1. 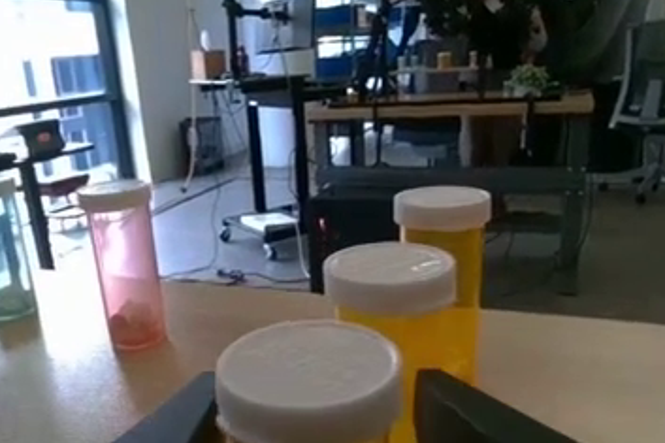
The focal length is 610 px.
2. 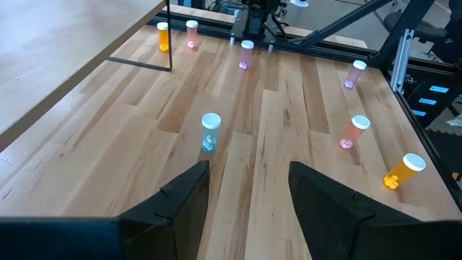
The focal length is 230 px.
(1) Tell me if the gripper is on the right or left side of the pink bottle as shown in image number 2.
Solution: Left.
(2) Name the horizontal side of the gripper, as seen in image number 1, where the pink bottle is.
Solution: Left.
